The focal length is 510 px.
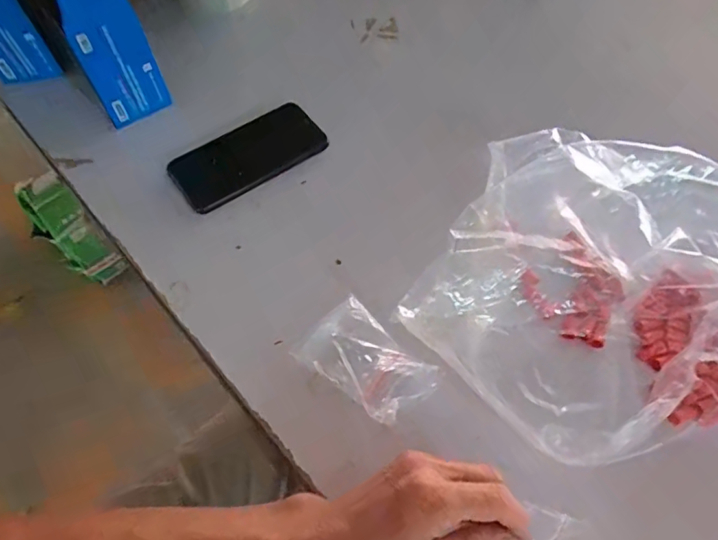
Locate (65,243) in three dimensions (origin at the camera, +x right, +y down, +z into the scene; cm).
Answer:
(-71.6, -6.6, 124.9)

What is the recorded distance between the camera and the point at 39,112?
716 mm

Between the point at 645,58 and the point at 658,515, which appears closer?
the point at 658,515

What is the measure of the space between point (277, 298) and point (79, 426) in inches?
41.75

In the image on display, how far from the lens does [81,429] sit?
1331mm

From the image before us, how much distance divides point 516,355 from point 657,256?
162 millimetres

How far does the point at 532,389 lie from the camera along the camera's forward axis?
1.390ft

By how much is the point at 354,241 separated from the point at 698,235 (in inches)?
13.79

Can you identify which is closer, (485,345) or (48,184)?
(485,345)

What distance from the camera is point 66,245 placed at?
4.105 feet

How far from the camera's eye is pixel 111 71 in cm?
54.2

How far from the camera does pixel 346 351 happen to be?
42.8cm

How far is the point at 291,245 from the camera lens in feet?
1.801

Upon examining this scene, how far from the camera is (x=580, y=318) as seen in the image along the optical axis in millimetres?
440

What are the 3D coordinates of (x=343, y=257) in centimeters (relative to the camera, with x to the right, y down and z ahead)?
(-1.9, -1.4, 60.4)

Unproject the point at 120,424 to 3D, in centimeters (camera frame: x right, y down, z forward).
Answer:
(-58.6, 38.0, 125.6)

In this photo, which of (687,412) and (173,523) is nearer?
(173,523)

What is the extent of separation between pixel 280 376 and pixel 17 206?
124.3cm

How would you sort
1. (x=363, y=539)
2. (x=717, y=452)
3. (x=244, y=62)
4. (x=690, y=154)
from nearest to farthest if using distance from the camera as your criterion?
(x=363, y=539)
(x=717, y=452)
(x=690, y=154)
(x=244, y=62)

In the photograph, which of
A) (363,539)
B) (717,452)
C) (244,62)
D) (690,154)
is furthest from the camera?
(244,62)

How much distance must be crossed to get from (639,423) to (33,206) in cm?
142.5

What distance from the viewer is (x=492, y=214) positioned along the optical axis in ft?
1.543

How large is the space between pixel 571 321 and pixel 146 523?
0.357m
